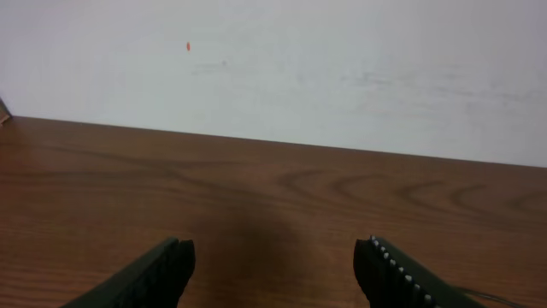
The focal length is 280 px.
**Estimate the distance from the fingertips to the wooden side board at x=108, y=188.
A. 9.9 inches B. 16.7 inches**
B

